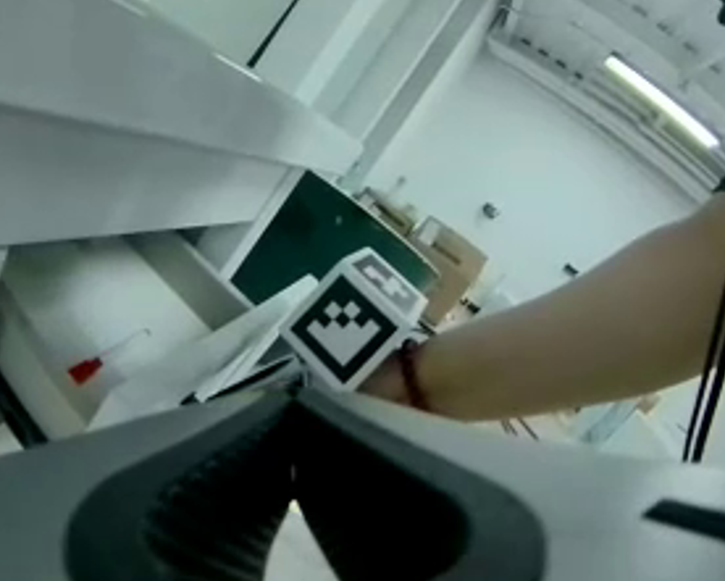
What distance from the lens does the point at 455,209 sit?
375.0 cm

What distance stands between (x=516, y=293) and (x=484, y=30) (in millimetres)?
2438

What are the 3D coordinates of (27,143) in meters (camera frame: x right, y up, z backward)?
(-0.142, 0.057, -0.124)

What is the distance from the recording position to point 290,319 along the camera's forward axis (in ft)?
0.855

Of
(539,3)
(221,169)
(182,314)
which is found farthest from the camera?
(539,3)

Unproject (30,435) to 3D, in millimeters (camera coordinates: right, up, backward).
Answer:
(-211, -108, -209)

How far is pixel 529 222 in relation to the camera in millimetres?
3682

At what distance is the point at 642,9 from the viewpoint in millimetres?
2035

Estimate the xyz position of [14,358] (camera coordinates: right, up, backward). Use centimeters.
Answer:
(-22.4, -5.7, -20.7)

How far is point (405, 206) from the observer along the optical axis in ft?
9.197

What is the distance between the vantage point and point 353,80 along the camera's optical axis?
1.882m

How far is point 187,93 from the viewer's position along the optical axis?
14.3 centimetres

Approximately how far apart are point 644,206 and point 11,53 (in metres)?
4.451

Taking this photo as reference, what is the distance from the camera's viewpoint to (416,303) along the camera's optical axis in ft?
0.931

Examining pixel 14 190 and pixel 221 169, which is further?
pixel 221 169

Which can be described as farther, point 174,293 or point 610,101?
point 610,101

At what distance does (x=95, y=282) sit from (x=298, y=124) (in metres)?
0.273

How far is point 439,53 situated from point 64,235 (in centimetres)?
284.2

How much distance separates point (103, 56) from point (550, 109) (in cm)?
409.4

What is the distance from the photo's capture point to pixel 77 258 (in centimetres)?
35.4

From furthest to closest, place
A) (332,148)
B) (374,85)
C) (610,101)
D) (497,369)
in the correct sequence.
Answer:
(610,101) > (374,85) > (332,148) > (497,369)

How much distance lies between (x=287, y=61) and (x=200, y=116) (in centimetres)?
122.0

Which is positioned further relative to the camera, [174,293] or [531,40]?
[531,40]
